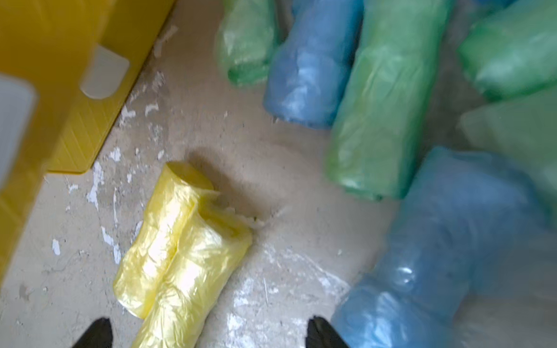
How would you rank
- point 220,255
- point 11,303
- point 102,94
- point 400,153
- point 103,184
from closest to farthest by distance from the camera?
point 400,153, point 220,255, point 102,94, point 103,184, point 11,303

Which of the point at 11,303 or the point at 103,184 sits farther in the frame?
the point at 11,303

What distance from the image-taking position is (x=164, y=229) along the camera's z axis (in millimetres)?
202

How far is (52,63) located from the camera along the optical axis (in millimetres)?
70

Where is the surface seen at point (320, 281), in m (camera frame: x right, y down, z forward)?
(0.021, 0.056, 0.196)

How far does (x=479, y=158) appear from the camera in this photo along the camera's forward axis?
0.143 metres

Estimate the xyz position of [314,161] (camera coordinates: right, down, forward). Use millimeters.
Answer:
(19, -7, 200)

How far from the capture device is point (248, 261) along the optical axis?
21.2 centimetres

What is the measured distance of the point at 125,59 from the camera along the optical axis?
228mm

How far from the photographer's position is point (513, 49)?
14.4 cm

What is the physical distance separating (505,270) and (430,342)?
3.7 cm

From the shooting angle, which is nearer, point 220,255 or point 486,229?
point 486,229

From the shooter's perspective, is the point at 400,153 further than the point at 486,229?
Yes

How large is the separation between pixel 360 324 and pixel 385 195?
0.054 meters

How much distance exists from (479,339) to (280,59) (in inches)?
5.97

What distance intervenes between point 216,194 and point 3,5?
0.530ft

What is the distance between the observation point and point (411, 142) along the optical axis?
0.162 metres

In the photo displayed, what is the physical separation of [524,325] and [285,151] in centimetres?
12.8

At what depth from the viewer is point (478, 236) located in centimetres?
14.1

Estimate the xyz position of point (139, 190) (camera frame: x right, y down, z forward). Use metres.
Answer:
(-0.117, 0.013, 0.251)

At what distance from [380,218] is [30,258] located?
0.344m

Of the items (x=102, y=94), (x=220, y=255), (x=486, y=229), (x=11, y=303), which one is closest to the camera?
(x=486, y=229)

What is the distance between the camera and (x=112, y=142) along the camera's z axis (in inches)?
10.49
